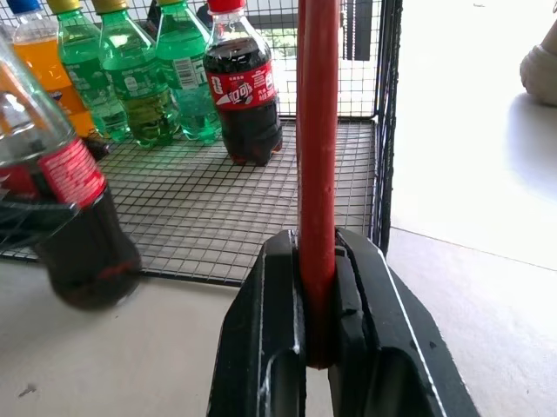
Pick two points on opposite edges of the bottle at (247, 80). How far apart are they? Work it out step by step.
Physical span ≈ 5.5 cm
Edges: (209, 86), (271, 77)
Span in the image = √((271 − 209)² + (86 − 77)²) = 63 px
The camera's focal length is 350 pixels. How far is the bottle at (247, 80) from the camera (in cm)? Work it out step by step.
Depth = focal length × physical span ÷ span in the image = 350 × 5.5 ÷ 63 = 30.6 cm
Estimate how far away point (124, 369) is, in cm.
19.9
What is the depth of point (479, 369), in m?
0.17
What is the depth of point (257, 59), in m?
0.29
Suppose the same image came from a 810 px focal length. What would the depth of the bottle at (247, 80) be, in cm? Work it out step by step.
Depth = focal length × physical span ÷ span in the image = 810 × 5.5 ÷ 63 = 70.7 cm
